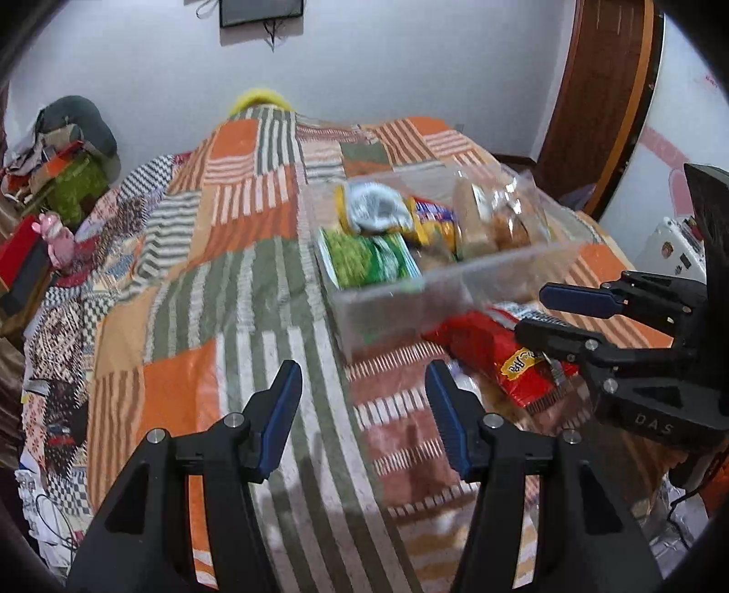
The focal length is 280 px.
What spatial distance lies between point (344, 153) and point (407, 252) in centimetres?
43.6

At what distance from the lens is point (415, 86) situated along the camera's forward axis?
129.7 cm

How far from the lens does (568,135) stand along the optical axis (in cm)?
143.1

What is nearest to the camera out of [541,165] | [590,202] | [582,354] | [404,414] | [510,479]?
[510,479]

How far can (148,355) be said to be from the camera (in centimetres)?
22.9

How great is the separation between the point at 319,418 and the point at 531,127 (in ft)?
8.24

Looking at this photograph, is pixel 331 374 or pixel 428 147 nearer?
pixel 331 374

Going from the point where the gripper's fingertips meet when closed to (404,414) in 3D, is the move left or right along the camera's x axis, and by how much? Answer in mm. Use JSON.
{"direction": "right", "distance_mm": 28}

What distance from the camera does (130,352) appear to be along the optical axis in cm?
23.2

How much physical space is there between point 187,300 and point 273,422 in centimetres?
24.9

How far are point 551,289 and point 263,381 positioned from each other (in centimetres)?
22.7

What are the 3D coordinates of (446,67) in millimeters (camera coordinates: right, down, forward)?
(485, -1363, 1216)

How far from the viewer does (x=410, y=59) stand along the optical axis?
1144 mm

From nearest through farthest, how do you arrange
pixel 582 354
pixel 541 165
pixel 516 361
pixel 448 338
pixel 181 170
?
1. pixel 582 354
2. pixel 516 361
3. pixel 448 338
4. pixel 181 170
5. pixel 541 165

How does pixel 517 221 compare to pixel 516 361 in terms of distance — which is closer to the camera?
pixel 516 361

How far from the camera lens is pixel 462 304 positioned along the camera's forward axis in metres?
0.21

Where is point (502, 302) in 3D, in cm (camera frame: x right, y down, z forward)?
(12.6, 0.7, 23.5)

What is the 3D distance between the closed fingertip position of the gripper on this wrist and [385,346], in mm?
91

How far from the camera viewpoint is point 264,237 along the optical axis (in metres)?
0.32

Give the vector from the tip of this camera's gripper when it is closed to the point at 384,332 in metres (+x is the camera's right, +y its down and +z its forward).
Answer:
(0.014, -0.008, 0.073)

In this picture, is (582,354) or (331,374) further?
(331,374)

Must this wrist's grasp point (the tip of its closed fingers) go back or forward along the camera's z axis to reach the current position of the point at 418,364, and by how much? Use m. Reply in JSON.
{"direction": "forward", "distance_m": 0.076}

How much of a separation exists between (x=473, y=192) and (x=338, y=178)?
315 mm

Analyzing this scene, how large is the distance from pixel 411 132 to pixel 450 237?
0.56m

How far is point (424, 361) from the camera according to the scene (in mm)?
208

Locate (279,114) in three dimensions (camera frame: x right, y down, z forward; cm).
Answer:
(-24.6, -52.1, 65.9)

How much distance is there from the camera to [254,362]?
0.22m
